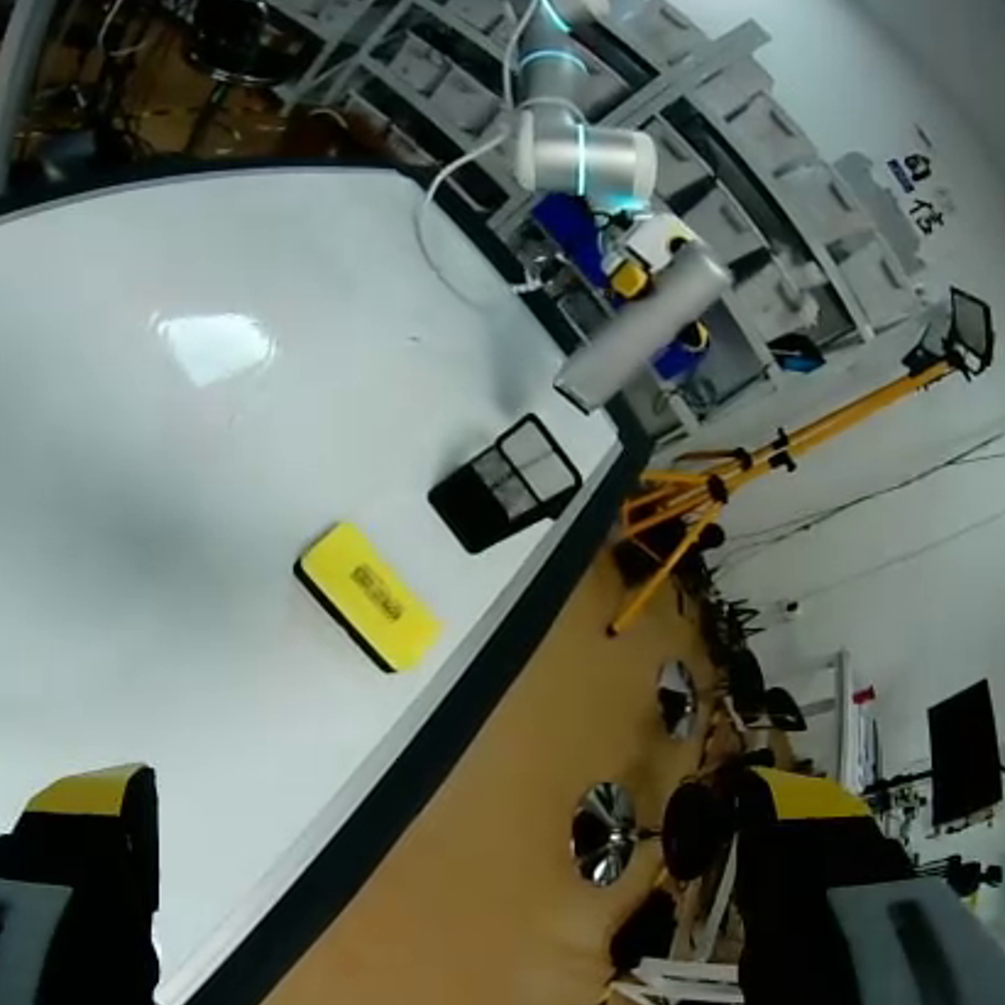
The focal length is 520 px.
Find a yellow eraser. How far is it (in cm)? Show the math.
Location: (350, 580)
Edge pixels: (318, 540), (420, 659)
Apparent size = √((420 - 318)² + (659 - 540)²) = 157 px
Physical size ≈ 11.1 cm
Depth = focal length × physical size / apparent size = 520 × 11.1 / 157 = 36.8 cm
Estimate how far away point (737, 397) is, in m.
1.945
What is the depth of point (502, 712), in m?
1.467
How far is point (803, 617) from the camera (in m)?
2.462
